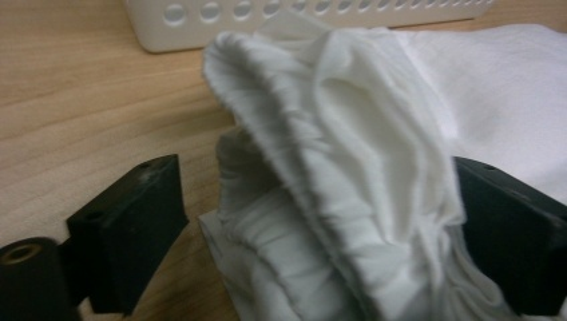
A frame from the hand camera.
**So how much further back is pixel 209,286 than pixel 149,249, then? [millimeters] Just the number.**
21

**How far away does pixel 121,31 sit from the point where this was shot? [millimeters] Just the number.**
133

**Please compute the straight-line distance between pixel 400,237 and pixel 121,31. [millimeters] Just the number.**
144

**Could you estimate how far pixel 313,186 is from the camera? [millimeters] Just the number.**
71

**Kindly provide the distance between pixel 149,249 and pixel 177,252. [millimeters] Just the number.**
28

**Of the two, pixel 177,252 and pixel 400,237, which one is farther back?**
pixel 177,252

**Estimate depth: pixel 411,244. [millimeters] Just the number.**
71

